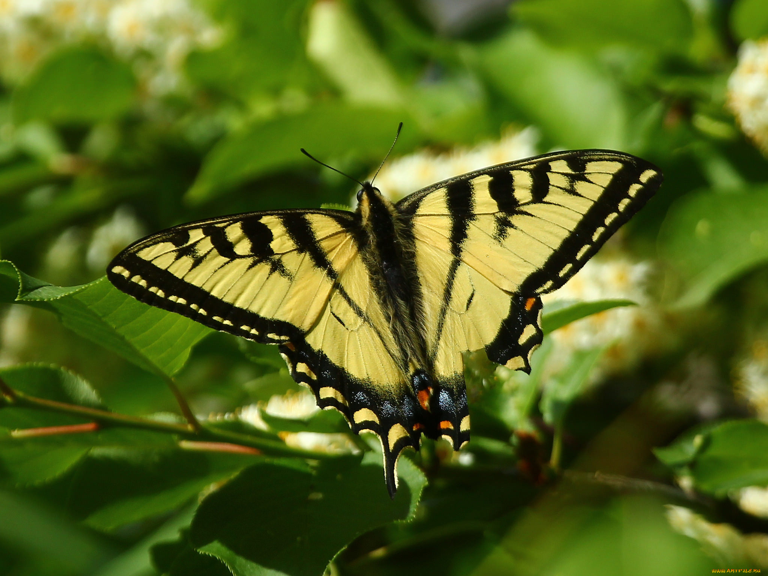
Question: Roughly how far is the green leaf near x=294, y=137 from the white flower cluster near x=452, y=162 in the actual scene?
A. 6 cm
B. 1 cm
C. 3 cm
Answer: C

